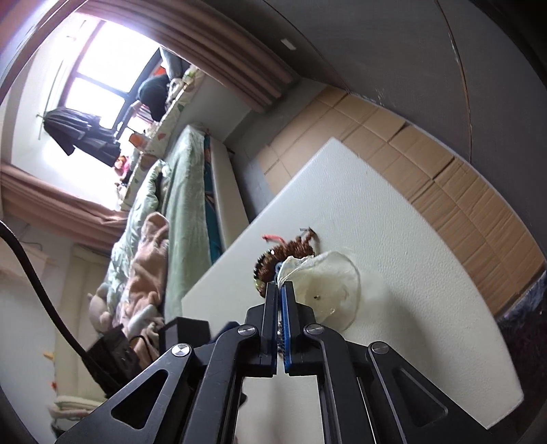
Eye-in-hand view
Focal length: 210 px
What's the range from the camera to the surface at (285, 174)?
About 1014mm from the camera.

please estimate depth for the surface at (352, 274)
Around 148mm.

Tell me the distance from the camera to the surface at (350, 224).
Roughly 197mm.

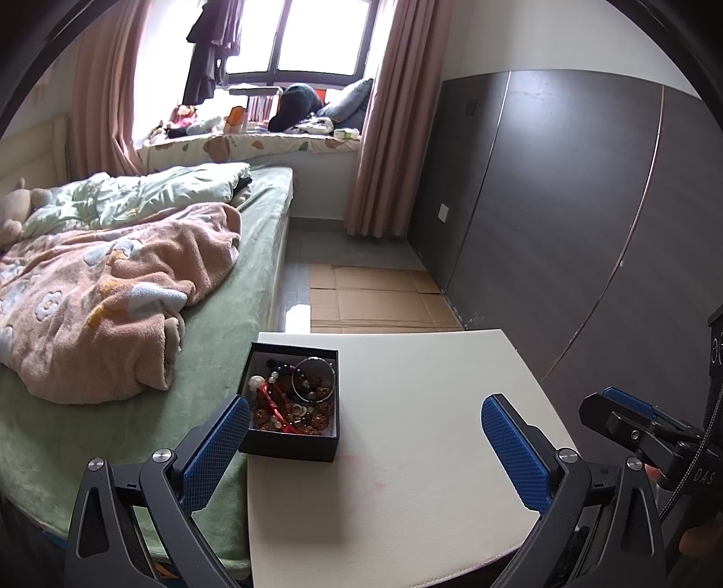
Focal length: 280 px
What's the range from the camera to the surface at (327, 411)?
About 279mm from the camera.

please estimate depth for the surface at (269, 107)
Around 1718mm.

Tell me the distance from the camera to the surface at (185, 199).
Roughly 629mm.

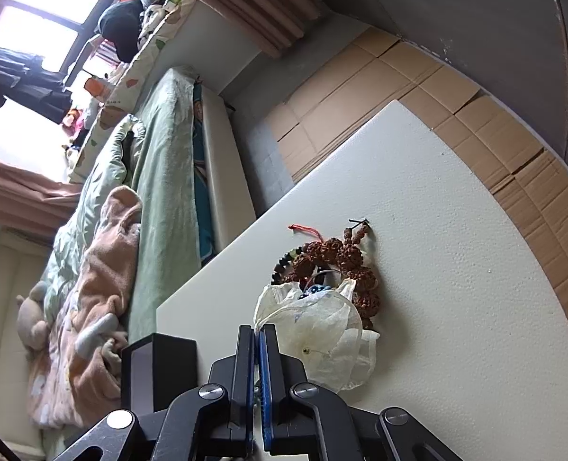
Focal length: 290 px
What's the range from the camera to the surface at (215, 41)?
About 1304mm from the camera.

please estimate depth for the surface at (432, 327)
Around 160mm.

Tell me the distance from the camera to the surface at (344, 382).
Roughly 145mm.

